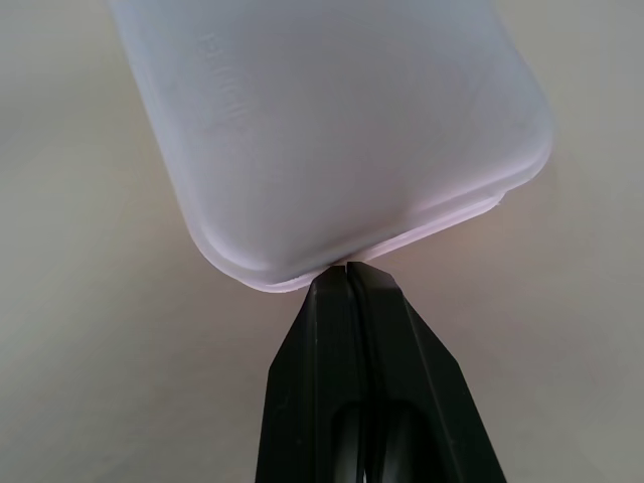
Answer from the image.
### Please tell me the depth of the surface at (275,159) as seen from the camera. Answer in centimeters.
Maybe 8.8 cm.

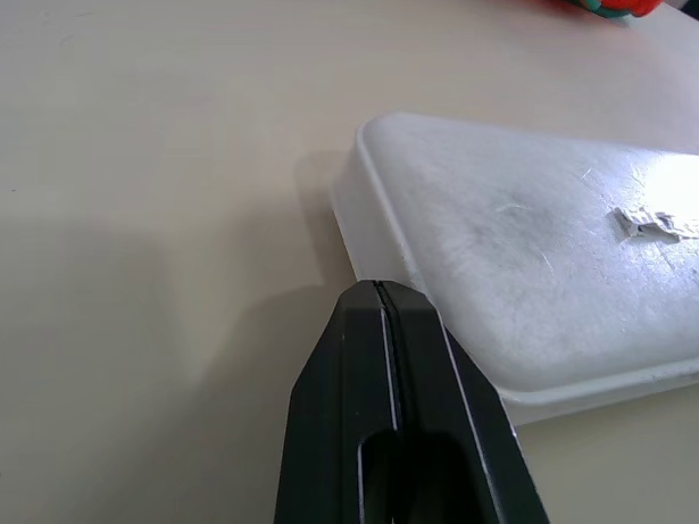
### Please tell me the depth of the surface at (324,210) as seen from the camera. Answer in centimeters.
Maybe 13.6 cm.

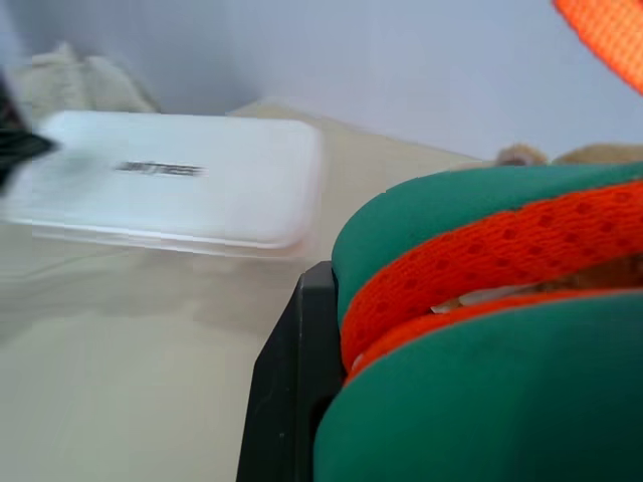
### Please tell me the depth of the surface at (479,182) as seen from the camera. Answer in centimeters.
Maybe 7.1 cm.

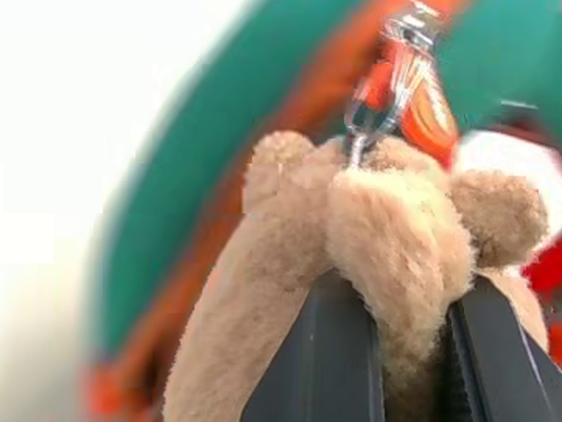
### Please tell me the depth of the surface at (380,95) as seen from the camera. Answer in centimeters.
Maybe 10.9 cm.

